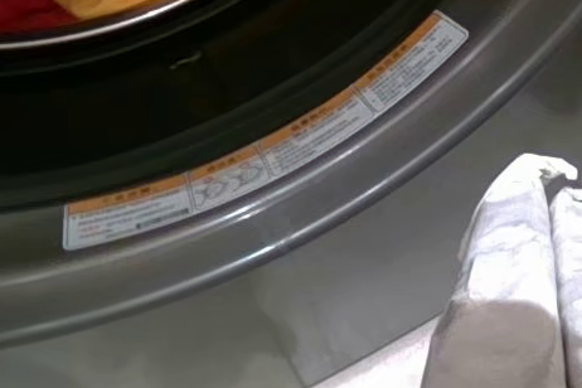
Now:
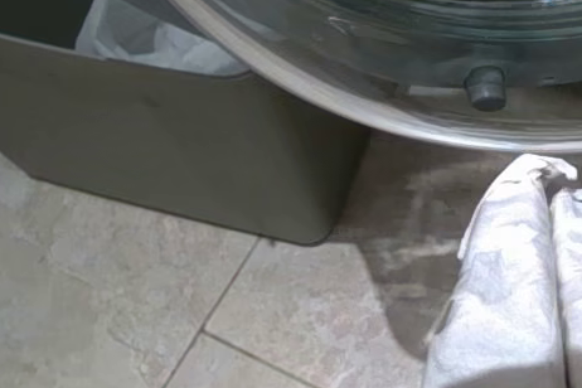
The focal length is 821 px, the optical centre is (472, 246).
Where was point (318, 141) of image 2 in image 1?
hidden
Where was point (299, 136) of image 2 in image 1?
hidden
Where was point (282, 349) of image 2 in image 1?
out of view
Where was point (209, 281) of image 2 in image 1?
out of view
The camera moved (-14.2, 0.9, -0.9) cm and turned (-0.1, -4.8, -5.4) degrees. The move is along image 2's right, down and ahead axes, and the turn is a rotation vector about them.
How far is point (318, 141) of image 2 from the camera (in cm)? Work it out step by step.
In image 1: hidden, so can't triangulate
Estimated depth ≈ 69.1 cm
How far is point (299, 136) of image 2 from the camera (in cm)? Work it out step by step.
In image 1: hidden, so can't triangulate
Estimated depth ≈ 65.1 cm
